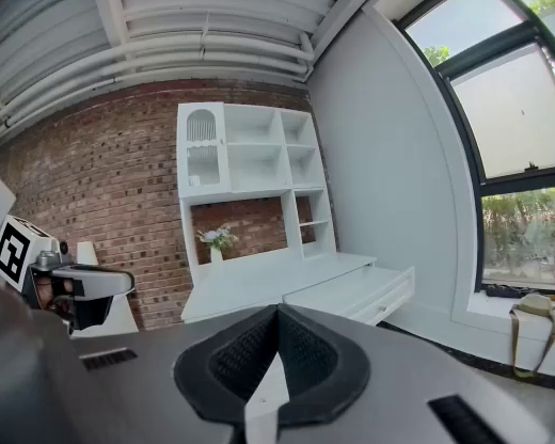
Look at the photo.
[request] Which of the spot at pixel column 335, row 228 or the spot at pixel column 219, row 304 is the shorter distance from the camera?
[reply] the spot at pixel column 219, row 304
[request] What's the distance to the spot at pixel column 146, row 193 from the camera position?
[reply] 105.3 centimetres
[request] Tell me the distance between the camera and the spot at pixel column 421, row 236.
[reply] 84.2 centimetres
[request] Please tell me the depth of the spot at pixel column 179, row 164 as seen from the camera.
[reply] 86.0 centimetres
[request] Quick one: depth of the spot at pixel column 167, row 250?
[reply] 108.2 centimetres
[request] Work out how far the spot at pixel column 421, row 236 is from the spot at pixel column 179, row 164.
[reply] 158.4 centimetres
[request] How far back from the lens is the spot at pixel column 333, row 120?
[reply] 138.2 centimetres
